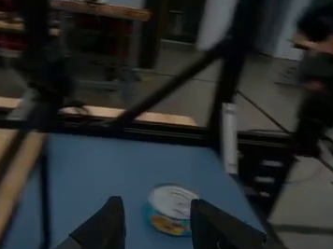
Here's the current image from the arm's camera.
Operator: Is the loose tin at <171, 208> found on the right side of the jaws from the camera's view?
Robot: yes
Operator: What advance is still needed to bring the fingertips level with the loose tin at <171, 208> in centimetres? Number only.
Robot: 27.8
